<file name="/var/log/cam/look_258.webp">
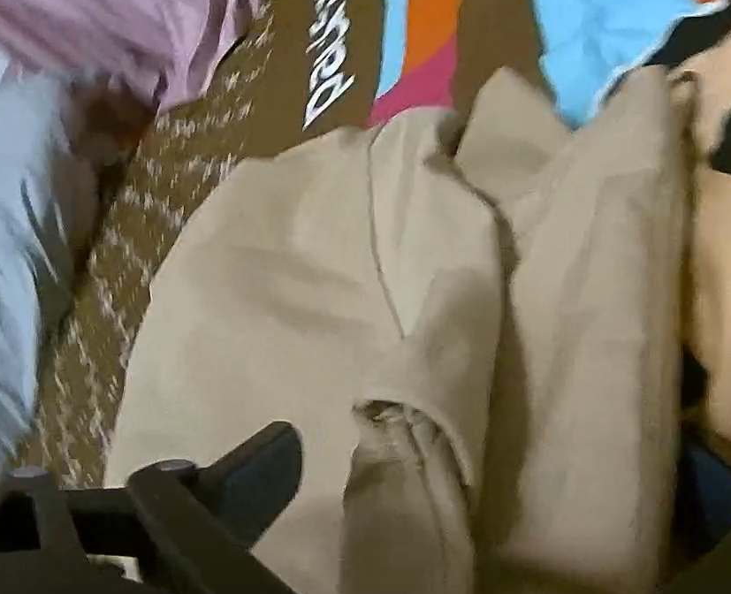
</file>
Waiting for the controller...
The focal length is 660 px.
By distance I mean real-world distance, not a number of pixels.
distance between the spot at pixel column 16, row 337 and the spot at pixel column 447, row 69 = 839 mm
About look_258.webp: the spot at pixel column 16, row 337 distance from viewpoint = 942 mm
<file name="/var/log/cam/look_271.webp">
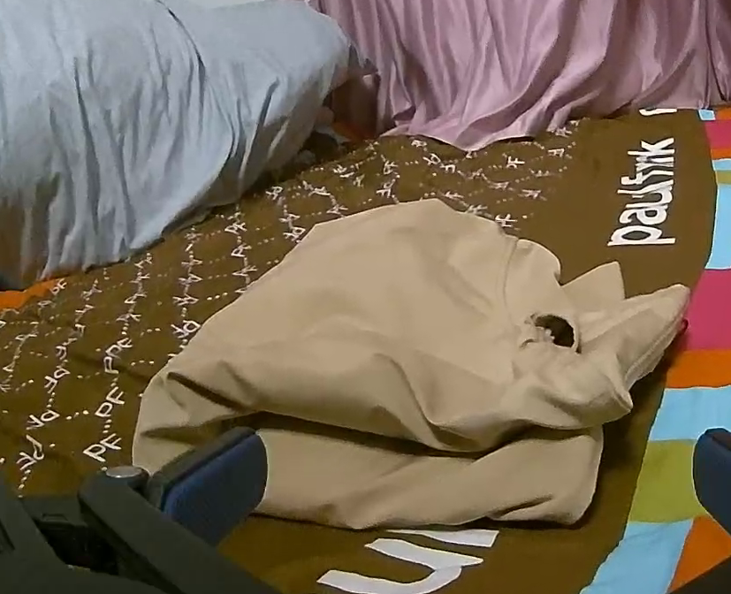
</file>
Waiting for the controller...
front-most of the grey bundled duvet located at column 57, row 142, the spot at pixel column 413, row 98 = The grey bundled duvet located at column 57, row 142
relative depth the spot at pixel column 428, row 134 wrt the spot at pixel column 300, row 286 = 699 mm
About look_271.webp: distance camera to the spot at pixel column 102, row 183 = 912 mm
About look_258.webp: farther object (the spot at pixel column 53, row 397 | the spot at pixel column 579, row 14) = The spot at pixel column 53, row 397
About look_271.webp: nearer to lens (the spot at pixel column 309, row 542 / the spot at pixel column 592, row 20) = The spot at pixel column 309, row 542
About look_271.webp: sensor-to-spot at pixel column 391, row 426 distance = 307 mm
